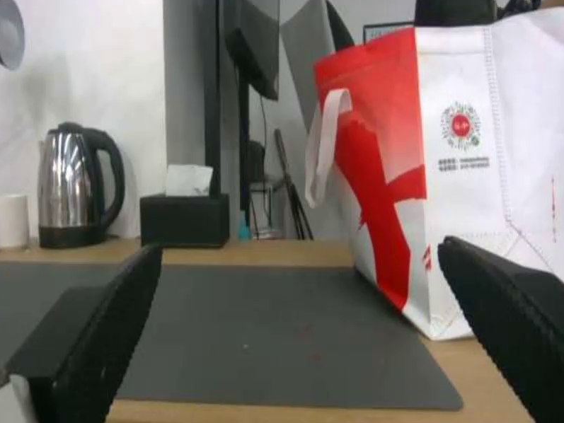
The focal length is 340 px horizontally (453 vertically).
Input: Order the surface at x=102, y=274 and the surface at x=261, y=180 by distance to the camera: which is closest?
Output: surface at x=102, y=274
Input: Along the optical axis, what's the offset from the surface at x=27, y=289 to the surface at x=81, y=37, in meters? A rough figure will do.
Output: 0.35
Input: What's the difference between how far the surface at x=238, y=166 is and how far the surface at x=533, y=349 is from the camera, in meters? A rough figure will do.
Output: 1.46
